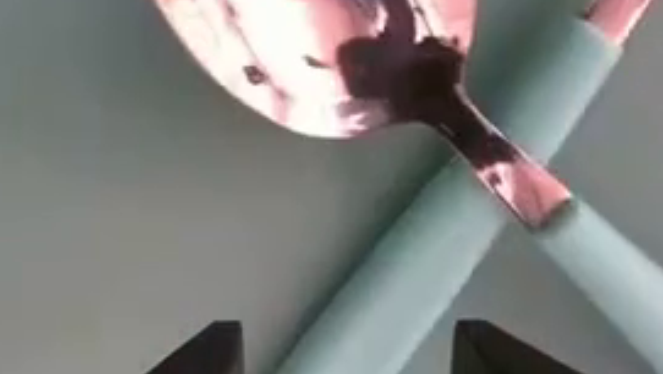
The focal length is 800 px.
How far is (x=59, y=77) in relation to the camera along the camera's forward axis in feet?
0.418

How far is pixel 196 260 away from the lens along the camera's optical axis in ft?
0.473

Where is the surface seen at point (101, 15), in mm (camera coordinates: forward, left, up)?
(125, 36, 27)

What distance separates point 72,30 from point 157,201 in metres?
0.032

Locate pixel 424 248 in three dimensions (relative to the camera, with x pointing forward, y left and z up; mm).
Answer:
(141, -16, -11)

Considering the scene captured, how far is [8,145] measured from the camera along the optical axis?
0.130m

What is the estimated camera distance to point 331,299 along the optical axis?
0.497 feet

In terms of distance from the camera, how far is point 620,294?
0.160 metres

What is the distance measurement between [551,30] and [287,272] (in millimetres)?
63

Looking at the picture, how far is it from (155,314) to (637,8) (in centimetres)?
9.9

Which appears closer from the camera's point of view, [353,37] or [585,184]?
[353,37]

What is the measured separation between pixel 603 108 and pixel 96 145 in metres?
0.088

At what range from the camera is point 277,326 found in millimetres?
152

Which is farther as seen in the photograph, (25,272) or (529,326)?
(529,326)

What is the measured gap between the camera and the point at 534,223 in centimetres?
14.9

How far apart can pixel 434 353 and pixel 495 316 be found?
14 millimetres

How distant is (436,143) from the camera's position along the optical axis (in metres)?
0.142

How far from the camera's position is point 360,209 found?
14.5cm

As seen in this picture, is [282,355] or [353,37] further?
[282,355]

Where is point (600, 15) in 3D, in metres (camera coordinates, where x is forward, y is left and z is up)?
(0.134, -0.044, 0.028)
